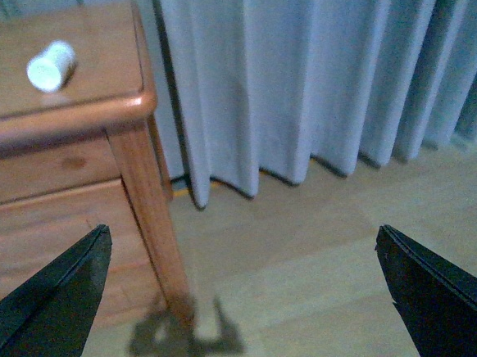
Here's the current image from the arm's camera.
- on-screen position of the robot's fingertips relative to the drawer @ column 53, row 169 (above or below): below
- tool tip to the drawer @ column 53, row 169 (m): 0.275
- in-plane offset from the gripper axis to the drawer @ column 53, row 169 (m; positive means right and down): [-0.167, 0.094]
